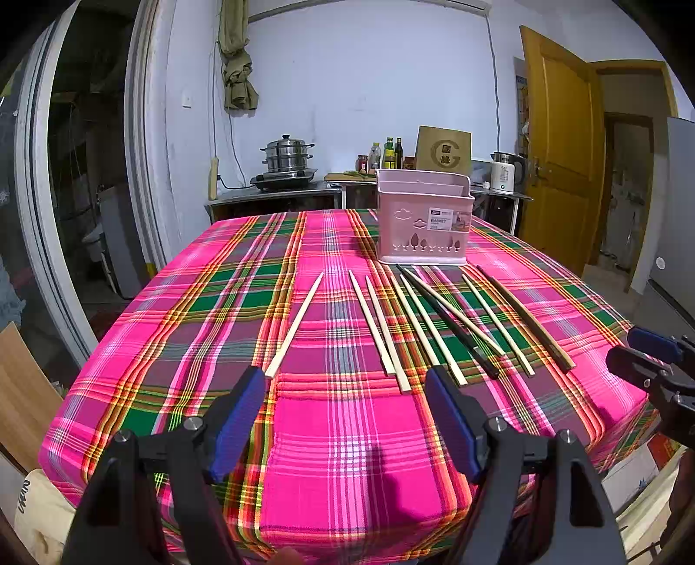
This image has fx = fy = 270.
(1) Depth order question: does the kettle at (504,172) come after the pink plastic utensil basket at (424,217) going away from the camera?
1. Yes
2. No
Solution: 1. Yes
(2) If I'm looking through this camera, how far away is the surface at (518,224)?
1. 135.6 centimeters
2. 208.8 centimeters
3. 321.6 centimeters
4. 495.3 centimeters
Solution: 1. 135.6 centimeters
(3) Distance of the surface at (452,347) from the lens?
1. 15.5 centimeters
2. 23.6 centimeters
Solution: 2. 23.6 centimeters
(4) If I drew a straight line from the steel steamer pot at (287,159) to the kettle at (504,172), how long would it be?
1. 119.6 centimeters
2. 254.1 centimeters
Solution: 1. 119.6 centimeters
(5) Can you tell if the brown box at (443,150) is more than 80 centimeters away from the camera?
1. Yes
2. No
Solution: 1. Yes
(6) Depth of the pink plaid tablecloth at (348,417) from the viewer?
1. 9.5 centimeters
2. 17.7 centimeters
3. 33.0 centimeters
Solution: 2. 17.7 centimeters
